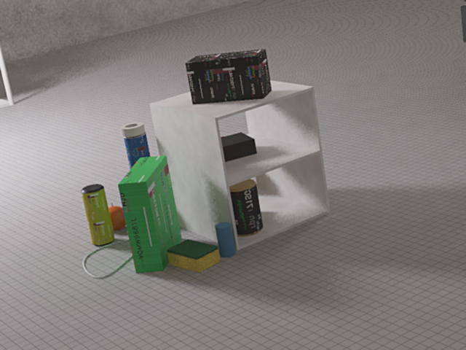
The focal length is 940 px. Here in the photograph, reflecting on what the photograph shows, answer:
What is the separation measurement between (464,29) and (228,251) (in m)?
1.38

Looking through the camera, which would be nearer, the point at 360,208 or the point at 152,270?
the point at 152,270

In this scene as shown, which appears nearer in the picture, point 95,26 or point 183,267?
point 183,267

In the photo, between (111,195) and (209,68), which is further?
(111,195)

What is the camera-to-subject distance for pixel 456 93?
2.90 meters

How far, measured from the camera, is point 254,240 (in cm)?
199.5

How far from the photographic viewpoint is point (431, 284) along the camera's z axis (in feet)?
5.50

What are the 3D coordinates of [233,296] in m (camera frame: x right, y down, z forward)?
(0.001, 0.228, 1.762)

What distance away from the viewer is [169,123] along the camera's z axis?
2059 mm

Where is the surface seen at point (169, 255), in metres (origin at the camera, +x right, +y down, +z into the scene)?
(-0.132, 0.167, 1.945)

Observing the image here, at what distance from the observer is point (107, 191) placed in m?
2.51

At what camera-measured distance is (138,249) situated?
6.315 ft

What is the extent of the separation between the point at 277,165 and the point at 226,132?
911 mm

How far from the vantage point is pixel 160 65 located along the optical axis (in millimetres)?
4151

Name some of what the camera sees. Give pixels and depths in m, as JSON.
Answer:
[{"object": "sponge", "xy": [194, 255], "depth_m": 1.890}]

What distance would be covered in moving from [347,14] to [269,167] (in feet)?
9.27

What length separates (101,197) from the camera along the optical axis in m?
2.10

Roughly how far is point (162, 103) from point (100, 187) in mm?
233
